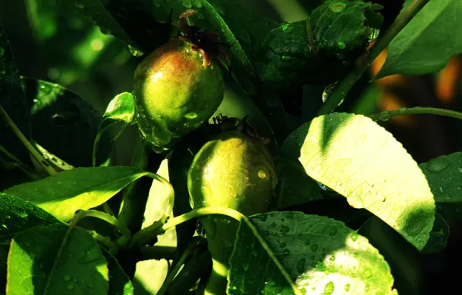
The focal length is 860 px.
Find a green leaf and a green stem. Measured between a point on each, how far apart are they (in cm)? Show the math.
Green leaf: at (367, 170), depth ≈ 25.4 cm
Green stem: at (177, 220), depth ≈ 26.4 cm
Gap across the image ≈ 5.8 cm
Depth gap = 26.4 − 25.4 = 1.0 cm
Straight-line distance = √(gap across the image² + depth gap²) = √(5.8² + 1.0²) = 5.9 cm
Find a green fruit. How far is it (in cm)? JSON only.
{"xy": [175, 92], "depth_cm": 26.0}
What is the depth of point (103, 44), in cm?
34.1
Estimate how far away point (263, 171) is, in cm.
26.1
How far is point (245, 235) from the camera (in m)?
0.253
